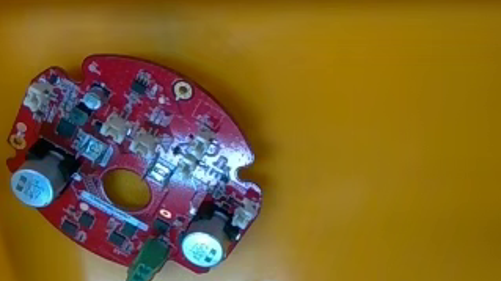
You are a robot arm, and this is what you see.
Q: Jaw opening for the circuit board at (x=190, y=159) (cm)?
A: Roughly 9.0 cm
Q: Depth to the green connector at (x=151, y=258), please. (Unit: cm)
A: Roughly 23.5 cm
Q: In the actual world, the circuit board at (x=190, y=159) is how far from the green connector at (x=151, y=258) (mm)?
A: Roughly 45 mm
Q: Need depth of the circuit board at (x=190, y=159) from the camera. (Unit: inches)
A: Roughly 8.7 in
